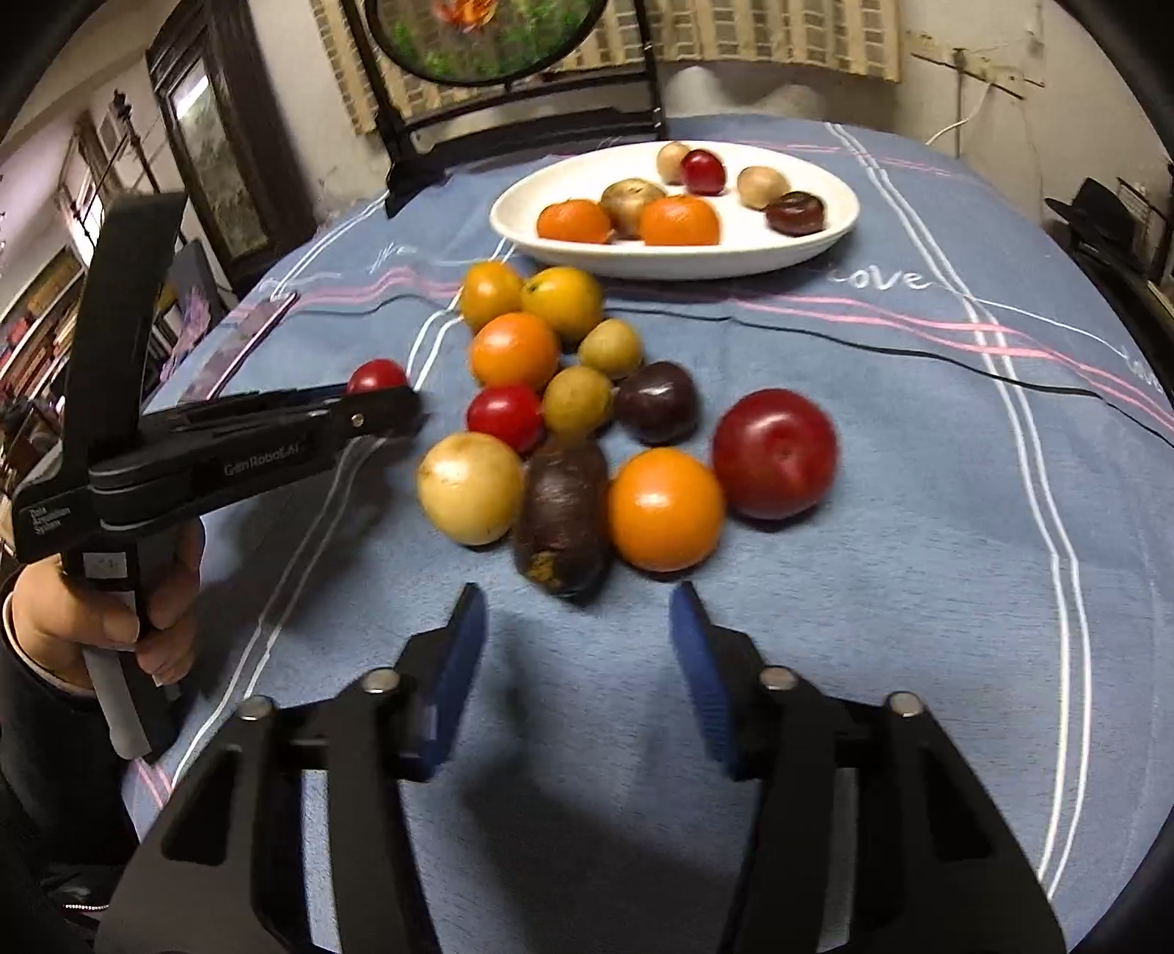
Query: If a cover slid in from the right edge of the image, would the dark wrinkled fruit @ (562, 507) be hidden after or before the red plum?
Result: After.
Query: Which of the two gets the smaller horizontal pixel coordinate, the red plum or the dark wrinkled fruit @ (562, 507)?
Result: The dark wrinkled fruit.
